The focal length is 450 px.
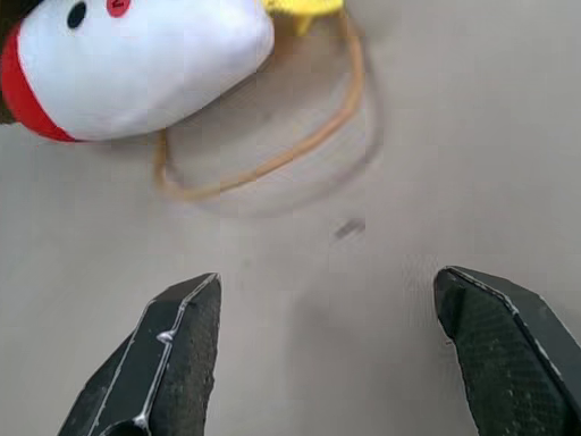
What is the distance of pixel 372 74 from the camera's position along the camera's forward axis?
0.143 metres

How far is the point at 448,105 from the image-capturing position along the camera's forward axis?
0.419 feet

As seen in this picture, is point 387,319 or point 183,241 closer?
point 387,319

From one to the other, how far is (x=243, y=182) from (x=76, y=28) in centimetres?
7.0

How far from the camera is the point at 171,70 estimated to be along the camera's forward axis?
0.448ft

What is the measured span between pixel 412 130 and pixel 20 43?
0.427ft

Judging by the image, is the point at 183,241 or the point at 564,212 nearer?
the point at 564,212

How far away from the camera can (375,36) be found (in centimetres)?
14.8

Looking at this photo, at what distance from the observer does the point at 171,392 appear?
0.064 meters

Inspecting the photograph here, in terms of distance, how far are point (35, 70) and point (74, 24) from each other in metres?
0.021

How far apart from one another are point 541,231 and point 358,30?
90mm

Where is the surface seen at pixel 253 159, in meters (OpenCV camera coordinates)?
(-0.012, -0.019, 0.151)

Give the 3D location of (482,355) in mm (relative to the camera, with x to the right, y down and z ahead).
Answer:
(35, 25, 80)

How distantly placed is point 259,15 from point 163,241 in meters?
0.078

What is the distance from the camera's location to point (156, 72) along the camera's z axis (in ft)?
0.449

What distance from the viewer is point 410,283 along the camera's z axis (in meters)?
0.110

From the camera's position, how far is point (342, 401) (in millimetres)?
101

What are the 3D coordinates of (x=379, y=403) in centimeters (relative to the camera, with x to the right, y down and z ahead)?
(1.9, 4.0, 9.5)

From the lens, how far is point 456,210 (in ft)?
0.375

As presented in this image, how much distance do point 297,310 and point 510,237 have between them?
56mm

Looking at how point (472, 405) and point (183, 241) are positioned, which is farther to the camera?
point (183, 241)
